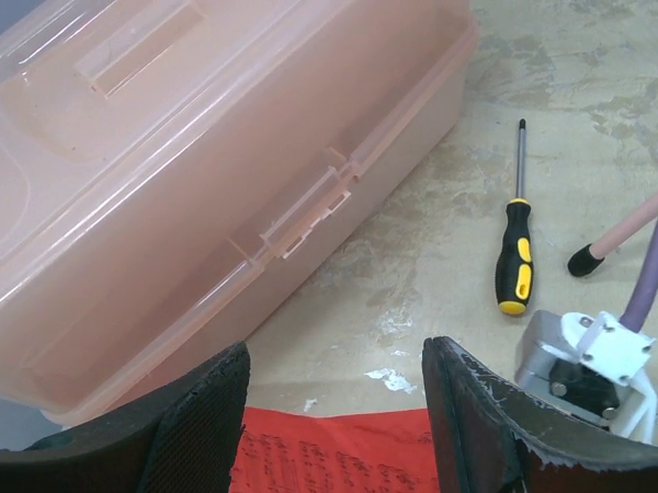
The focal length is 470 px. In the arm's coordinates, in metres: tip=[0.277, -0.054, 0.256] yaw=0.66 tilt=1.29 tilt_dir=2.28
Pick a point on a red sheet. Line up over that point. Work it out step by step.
Red sheet: pixel (332, 471)
Where the gripper would land: (410, 437)
Gap right in the picture: about -0.061 m
Gap up in the picture: about -0.023 m
Picture right, in the arm's axes = (cos(yaw), sin(yaw)) = (cos(0.66), sin(0.66)) = (0.790, 0.613)
Picture up, in the arm's axes = (-sin(yaw), cos(yaw)) = (-0.613, 0.790)
Move = gap right * picture right + gap up * picture up = -0.061 * (0.790, 0.613) + (-0.023) * (-0.613, 0.790) = (-0.034, -0.056) m
Target = tip + move = (0.277, -0.054) + (-0.034, -0.056) = (0.243, -0.110) m
Distance to move = sqrt((-0.034)^2 + (-0.056)^2) = 0.066 m
Already lined up (within 0.02 m)? 0.066 >= 0.02, so no
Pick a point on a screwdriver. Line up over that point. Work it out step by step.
Screwdriver: pixel (513, 263)
Where the gripper would land: (410, 437)
Gap right in the picture: about 0.089 m
Gap up in the picture: about 0.126 m
Picture right, in the arm's axes = (cos(yaw), sin(yaw)) = (cos(0.66), sin(0.66)) = (0.790, 0.613)
Picture up, in the arm's axes = (-sin(yaw), cos(yaw)) = (-0.613, 0.790)
Move = gap right * picture right + gap up * picture up = 0.089 * (0.790, 0.613) + 0.126 * (-0.613, 0.790) = (-0.007, 0.154) m
Target = tip + move = (0.277, -0.054) + (-0.007, 0.154) = (0.270, 0.100) m
Distance to move = sqrt((-0.007)^2 + 0.154^2) = 0.154 m
Already lined up (within 0.02 m)? 0.154 >= 0.02, so no
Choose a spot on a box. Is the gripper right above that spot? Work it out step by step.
Box: pixel (149, 158)
Where the gripper would land: (410, 437)
Gap right in the picture: about -0.115 m
Gap up in the picture: about 0.119 m
Picture right, in the arm's axes = (cos(yaw), sin(yaw)) = (cos(0.66), sin(0.66)) = (0.790, 0.613)
Picture up, in the arm's axes = (-sin(yaw), cos(yaw)) = (-0.613, 0.790)
Move = gap right * picture right + gap up * picture up = -0.115 * (0.790, 0.613) + 0.119 * (-0.613, 0.790) = (-0.164, 0.024) m
Target = tip + move = (0.277, -0.054) + (-0.164, 0.024) = (0.113, -0.030) m
Distance to move = sqrt((-0.164)^2 + 0.024^2) = 0.166 m
Lined up (within 0.02 m)? 0.166 >= 0.02, so no
